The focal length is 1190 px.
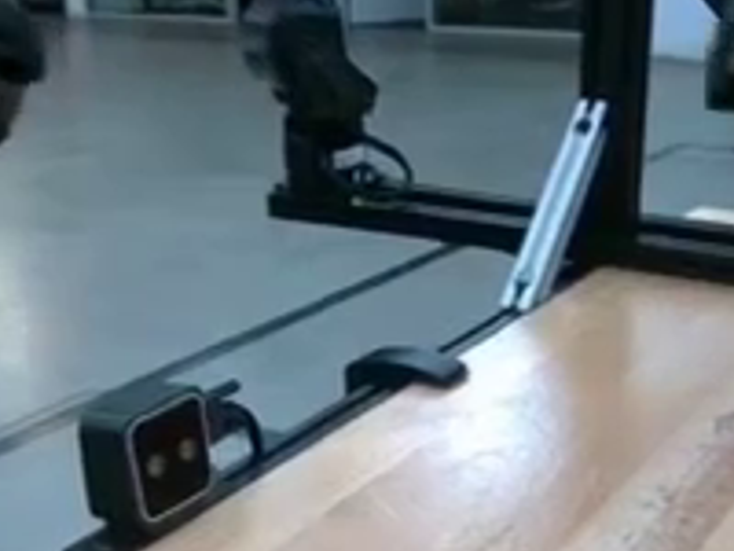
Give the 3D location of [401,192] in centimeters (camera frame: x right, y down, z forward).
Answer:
(2.7, -6.2, 94.7)

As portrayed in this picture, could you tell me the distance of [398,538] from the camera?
454mm

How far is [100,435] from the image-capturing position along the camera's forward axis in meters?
0.45

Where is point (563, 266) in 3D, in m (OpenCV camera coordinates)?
(0.131, -0.005, 0.801)

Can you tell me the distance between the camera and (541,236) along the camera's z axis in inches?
29.66

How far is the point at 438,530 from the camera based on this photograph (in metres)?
0.46

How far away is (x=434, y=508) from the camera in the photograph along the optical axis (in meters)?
0.48

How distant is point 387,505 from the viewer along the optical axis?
48.1 centimetres

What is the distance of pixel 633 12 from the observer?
0.74m

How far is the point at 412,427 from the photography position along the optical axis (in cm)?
55.5

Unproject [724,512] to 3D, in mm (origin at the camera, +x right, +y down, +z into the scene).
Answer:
(145, 96, 470)

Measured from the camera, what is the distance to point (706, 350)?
2.134 feet
